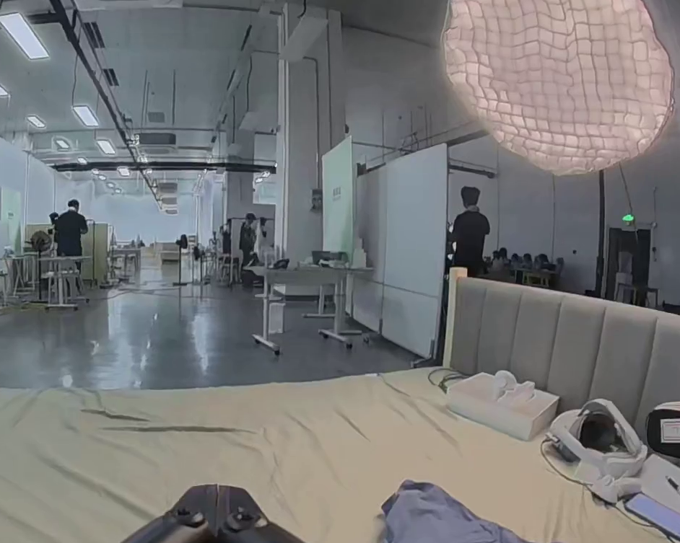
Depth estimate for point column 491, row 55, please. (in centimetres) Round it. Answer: I'd say 130 cm.
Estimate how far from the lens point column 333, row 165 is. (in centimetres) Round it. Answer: I'd estimate 488 cm.
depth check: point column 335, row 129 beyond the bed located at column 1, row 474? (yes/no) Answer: yes
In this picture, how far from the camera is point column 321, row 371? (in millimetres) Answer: 3033 mm.
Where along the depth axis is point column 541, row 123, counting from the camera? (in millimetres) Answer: Roughly 1376 mm from the viewpoint.
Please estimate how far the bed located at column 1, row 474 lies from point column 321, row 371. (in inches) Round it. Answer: About 102 in, straight-line.
